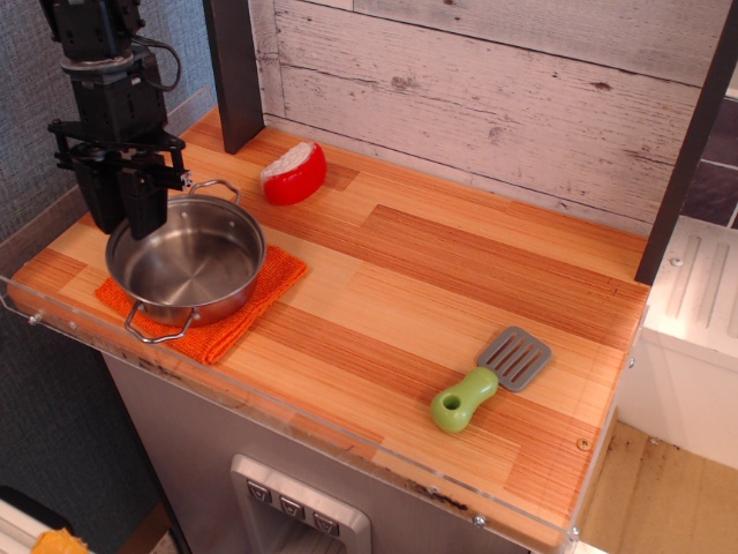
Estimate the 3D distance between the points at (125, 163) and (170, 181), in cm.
3.7
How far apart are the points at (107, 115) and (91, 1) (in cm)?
6.2
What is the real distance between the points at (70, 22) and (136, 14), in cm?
4.2
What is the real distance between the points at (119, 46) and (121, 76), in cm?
1.7
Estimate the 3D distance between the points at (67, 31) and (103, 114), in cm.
4.8
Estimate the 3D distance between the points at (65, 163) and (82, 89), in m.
0.066
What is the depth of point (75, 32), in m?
0.387
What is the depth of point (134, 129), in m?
0.423
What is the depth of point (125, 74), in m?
0.408
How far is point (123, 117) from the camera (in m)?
0.414
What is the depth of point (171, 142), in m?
0.408
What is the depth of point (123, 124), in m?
0.415
